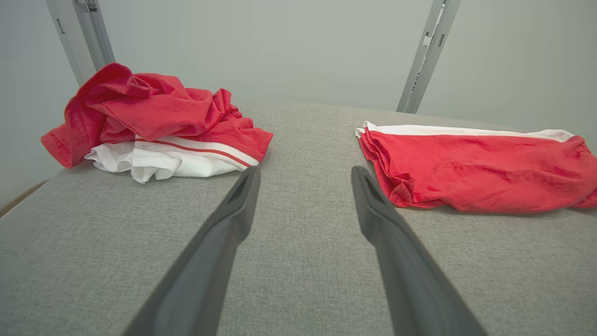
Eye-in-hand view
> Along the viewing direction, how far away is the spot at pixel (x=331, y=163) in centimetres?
29.1
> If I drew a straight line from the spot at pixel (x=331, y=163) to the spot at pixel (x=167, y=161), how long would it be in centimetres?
18.7
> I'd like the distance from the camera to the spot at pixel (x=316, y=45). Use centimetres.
68.3
